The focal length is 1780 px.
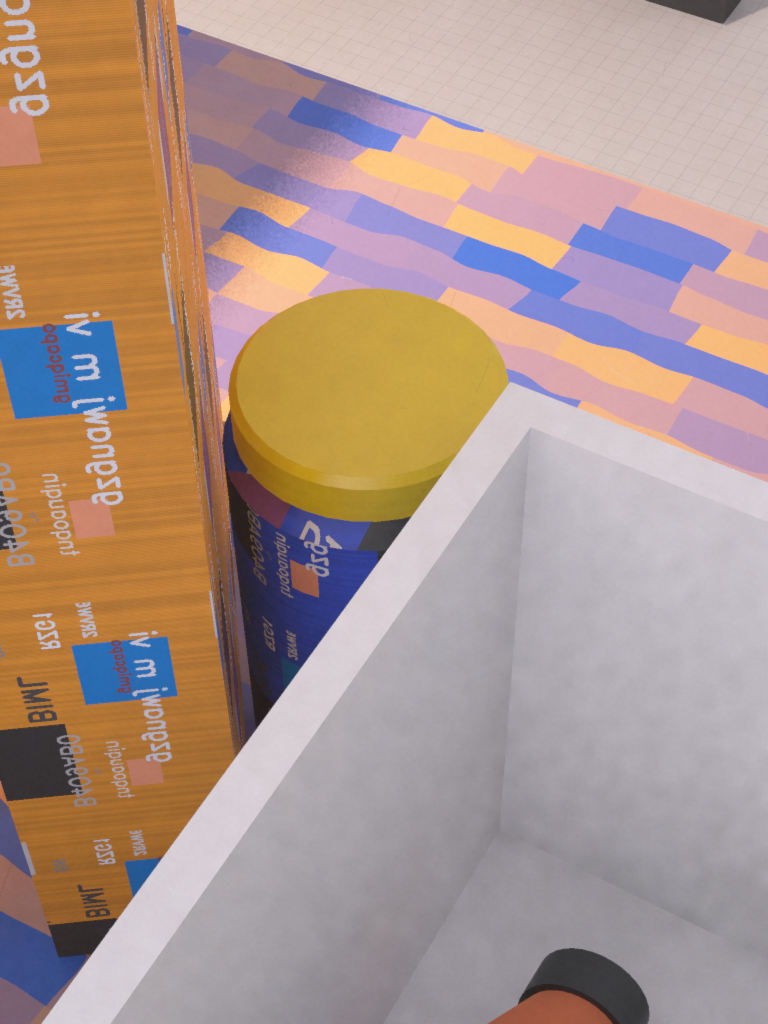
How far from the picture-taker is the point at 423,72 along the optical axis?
1778mm

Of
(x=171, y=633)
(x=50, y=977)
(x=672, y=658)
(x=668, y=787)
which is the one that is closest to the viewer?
(x=171, y=633)

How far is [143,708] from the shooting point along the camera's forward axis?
397 millimetres

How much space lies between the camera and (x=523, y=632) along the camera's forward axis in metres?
0.429

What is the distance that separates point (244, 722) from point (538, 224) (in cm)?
24.5

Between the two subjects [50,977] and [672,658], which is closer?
[672,658]

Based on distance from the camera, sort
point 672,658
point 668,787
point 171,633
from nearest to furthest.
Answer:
point 171,633 < point 672,658 < point 668,787

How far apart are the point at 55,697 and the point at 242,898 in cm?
8.4

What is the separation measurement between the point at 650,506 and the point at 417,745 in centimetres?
7.4

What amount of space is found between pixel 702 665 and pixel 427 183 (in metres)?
0.336

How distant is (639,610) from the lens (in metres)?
0.400

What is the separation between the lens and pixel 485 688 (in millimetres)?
427

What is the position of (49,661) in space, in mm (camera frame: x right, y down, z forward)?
(-71, 32, 380)

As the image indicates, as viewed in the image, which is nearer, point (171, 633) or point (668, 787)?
point (171, 633)

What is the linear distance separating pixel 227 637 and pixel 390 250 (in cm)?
25.9

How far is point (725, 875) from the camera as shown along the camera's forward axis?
458 mm

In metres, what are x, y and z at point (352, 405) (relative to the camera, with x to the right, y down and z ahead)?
(-0.007, -0.025, 0.410)

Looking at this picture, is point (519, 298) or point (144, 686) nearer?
point (144, 686)

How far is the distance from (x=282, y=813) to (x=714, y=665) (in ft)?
0.392

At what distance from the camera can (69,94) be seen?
0.889 feet

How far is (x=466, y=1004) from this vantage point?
18.48 inches

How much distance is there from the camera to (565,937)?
18.96 inches

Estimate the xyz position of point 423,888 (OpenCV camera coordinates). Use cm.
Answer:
(1.0, 9.5, 44.8)
